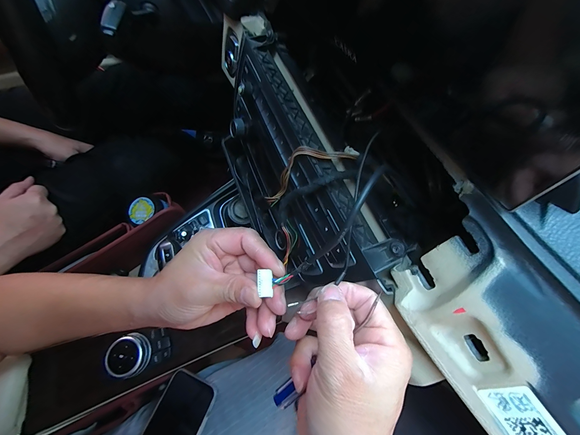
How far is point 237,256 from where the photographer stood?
9.07 inches

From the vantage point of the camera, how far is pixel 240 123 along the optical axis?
1.098ft

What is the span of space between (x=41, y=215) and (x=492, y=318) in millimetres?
587

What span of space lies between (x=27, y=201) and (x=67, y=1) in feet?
0.98

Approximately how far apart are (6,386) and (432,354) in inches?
21.22

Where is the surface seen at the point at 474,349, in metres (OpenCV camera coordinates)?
(0.126, 0.090, 0.179)

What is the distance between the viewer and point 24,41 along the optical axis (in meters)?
0.26

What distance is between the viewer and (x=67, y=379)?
0.40 metres

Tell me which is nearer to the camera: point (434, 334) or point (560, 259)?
point (560, 259)

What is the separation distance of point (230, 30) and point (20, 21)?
225 mm

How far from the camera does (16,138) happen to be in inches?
20.78

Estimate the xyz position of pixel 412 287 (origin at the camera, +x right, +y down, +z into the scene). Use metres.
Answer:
(0.094, 0.053, 0.200)

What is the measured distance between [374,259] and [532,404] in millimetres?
122

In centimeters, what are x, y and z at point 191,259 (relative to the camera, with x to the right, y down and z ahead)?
(-8.3, 3.6, 22.0)

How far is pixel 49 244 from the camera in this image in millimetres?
444

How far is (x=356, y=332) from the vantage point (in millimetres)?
191

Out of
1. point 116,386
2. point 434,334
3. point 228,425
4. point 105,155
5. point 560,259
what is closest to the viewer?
point 560,259

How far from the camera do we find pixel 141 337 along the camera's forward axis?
404 millimetres

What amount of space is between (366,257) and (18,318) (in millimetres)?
354

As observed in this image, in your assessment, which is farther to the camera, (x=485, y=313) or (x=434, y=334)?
(x=434, y=334)

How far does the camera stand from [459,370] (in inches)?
7.04

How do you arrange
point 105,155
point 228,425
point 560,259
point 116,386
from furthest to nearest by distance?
point 105,155 > point 116,386 > point 228,425 > point 560,259

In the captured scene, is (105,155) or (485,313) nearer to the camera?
(485,313)
